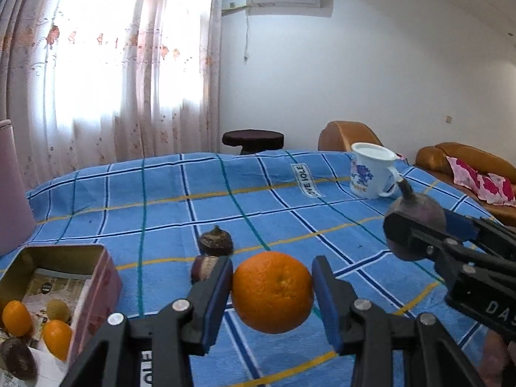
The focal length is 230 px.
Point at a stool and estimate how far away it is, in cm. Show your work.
Position in the image: (254, 141)
Opposite edges: (223, 143), (283, 139)
Span in the image = √((283 − 223)² + (143 − 139)²) = 60 px
Physical span ≈ 56.8 cm
Depth = focal length × physical span / span in the image = 230 × 56.8 / 60 = 217.7 cm
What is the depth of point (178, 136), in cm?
176.5
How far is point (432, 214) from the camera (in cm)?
12.1
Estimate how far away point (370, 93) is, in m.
2.145
